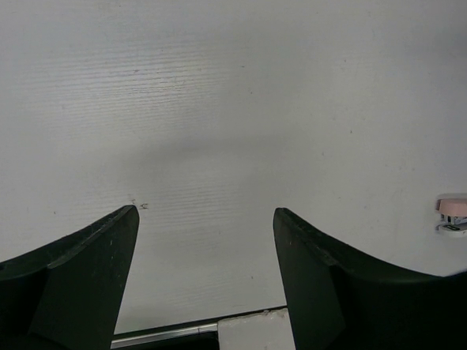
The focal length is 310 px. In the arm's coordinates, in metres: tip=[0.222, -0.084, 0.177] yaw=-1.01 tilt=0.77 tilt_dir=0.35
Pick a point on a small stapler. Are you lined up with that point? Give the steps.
Small stapler: at (456, 211)
Spot straight below the gripper: (180, 171)
Error right in the picture ~ 0.308 m
Error up in the picture ~ -0.048 m
Picture right, in the arm's axes = (cos(yaw), sin(yaw)) = (cos(-1.01), sin(-1.01)) = (0.532, -0.847)
Picture up, in the arm's axes = (-sin(yaw), cos(yaw)) = (0.847, 0.532)
Move = error right * picture right + error up * picture up = 0.308 * (0.532, -0.847) + (-0.048) * (0.847, 0.532) = (0.123, -0.286) m
Goal = tip + move = (0.222, -0.084) + (0.123, -0.286) = (0.345, -0.370) m
Length of the move = sqrt(0.123**2 + (-0.286)**2) = 0.311 m
Lined up (within 0.02 m)? 0.311 >= 0.02, so no
